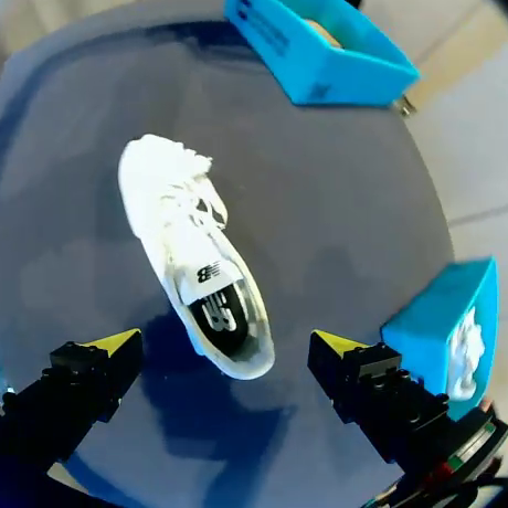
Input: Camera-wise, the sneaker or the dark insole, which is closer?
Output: sneaker
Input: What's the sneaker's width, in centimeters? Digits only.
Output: 7.3
